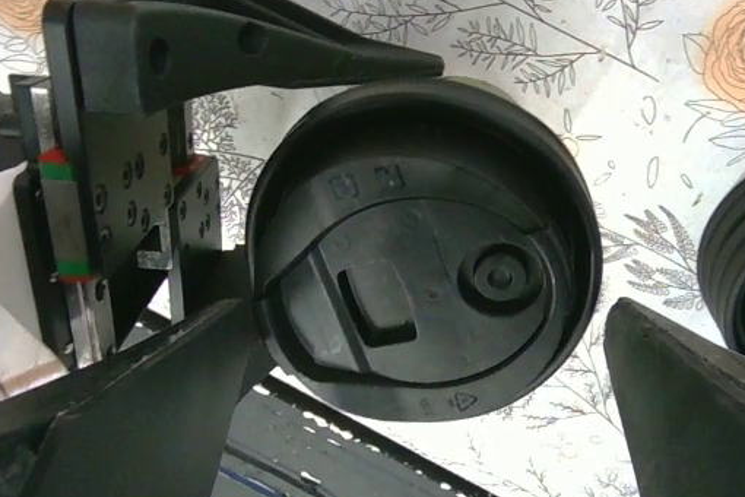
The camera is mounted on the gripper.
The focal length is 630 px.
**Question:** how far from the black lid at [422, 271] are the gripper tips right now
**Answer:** 1.3 cm away.

